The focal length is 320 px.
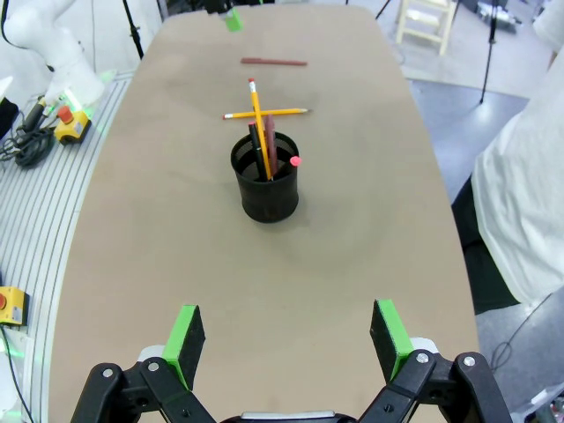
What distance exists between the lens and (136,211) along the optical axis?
1.521ft

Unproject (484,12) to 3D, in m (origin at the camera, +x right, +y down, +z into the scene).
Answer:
(2.381, -2.458, 2.650)

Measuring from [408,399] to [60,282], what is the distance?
2.265ft

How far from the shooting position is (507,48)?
2365 mm

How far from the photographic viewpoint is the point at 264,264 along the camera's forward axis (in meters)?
0.418

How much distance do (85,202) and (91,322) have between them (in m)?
0.211

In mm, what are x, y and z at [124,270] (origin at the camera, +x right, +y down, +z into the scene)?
(-226, 70, 418)

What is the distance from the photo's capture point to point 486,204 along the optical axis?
1.762 ft

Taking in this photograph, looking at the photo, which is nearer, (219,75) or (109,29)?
(219,75)

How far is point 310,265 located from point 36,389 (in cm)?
59.5

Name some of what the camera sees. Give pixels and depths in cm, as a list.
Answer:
- slotted metal plate (44, 238): 59.4 cm

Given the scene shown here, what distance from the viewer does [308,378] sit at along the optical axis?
0.348 m

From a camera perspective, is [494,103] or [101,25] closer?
[101,25]

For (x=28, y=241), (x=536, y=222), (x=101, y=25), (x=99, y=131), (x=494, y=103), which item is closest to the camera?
(x=536, y=222)

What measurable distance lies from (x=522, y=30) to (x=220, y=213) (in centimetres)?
454.0

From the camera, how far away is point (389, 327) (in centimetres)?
10.7

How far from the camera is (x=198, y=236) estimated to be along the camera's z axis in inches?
17.34

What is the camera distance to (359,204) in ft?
1.500
